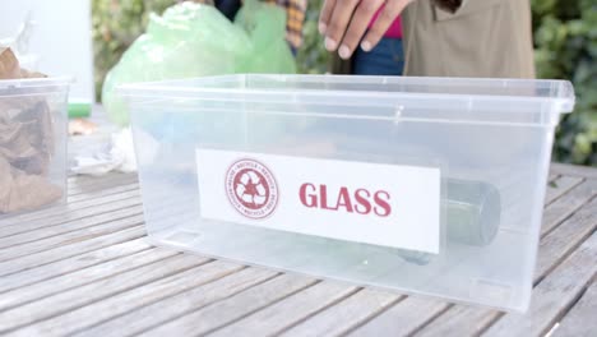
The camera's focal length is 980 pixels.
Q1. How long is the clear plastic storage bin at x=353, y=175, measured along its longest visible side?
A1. Approximately 37.9 cm.

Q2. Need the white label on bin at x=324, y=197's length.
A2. Maybe 22.7 cm.

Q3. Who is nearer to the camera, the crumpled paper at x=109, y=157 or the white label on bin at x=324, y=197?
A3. The white label on bin is the nearer one.

